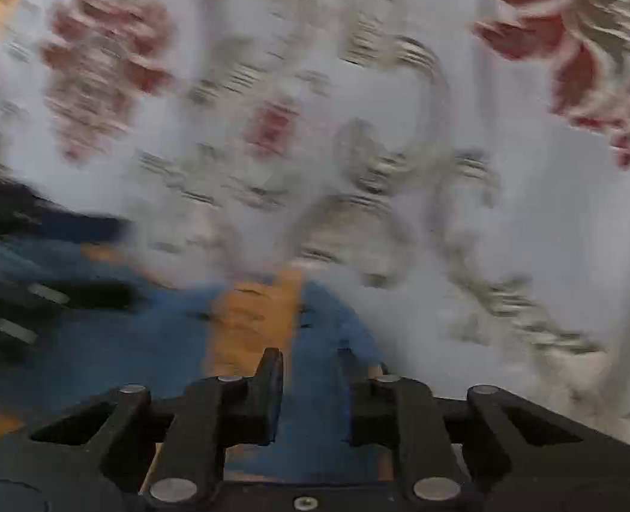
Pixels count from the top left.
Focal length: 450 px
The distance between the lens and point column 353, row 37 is 24.4 cm.
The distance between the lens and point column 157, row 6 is 28.9 cm.
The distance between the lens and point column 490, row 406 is 8.2 cm.
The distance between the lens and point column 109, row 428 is 6.9 cm.
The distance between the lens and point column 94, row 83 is 31.0 cm.
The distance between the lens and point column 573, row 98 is 15.5 cm.
